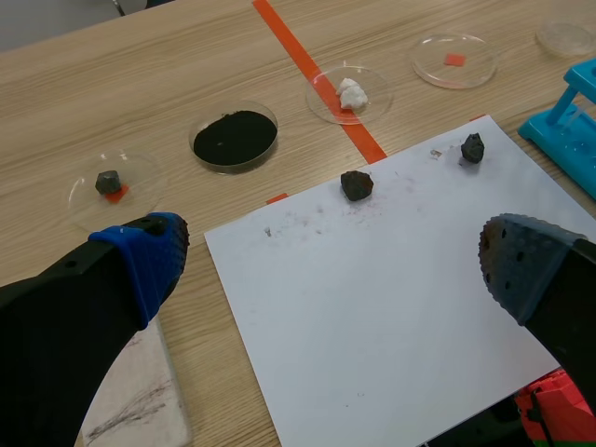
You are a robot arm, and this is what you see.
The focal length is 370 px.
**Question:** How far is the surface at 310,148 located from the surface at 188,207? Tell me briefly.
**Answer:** 5 in or so.

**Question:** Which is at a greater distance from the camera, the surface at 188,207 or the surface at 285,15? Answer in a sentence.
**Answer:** My answer is the surface at 285,15.

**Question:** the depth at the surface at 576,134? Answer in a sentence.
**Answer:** It's 13 in away.

